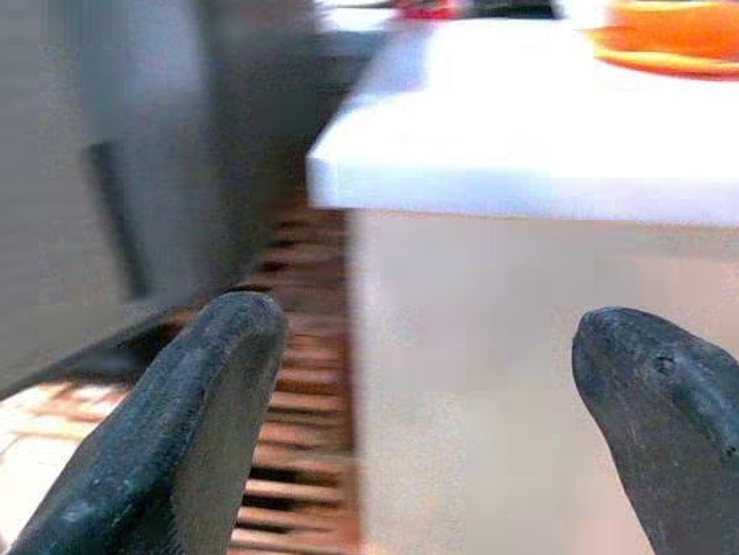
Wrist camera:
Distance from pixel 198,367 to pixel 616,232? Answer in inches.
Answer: 12 inches
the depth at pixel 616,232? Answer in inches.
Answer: 13 inches
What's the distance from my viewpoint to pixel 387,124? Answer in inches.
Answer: 14 inches
